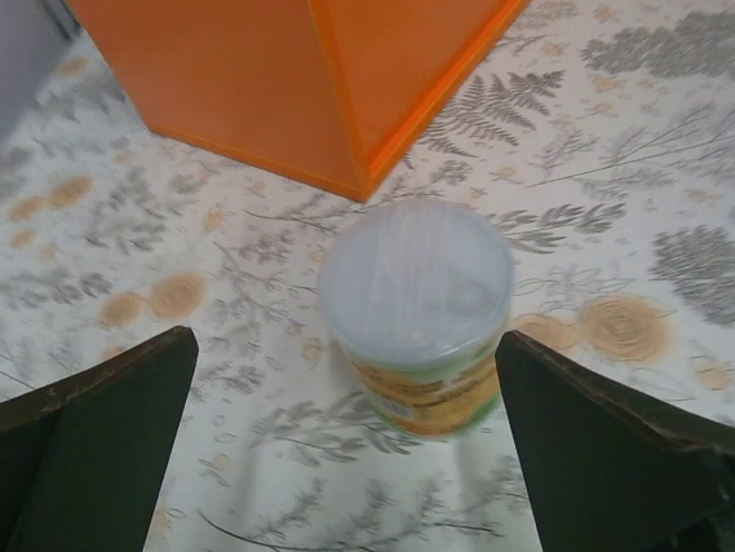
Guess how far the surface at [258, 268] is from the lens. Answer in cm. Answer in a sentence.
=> From the lens, the surface at [258, 268] is about 32.3 cm away.
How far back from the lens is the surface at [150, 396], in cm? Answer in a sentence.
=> In camera coordinates, the surface at [150, 396] has a depth of 12.0 cm.
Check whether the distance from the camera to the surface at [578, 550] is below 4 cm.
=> No.
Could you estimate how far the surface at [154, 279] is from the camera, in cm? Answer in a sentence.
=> Relative to the camera, the surface at [154, 279] sits at a depth of 33.6 cm.
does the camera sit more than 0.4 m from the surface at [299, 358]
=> No.
